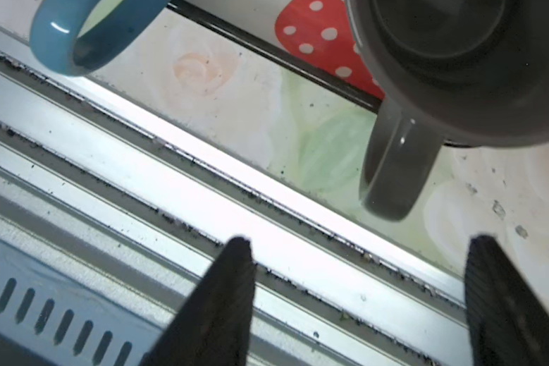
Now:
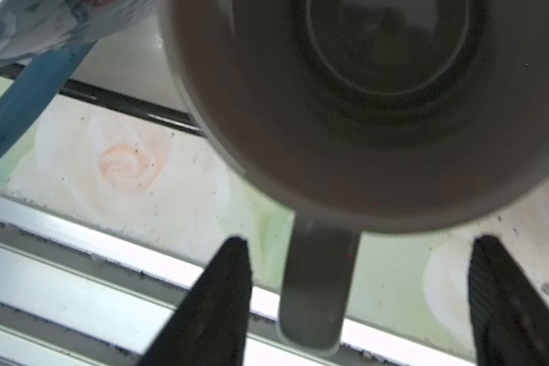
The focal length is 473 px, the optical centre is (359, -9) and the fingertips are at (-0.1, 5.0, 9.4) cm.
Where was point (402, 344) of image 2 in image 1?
[398, 252]
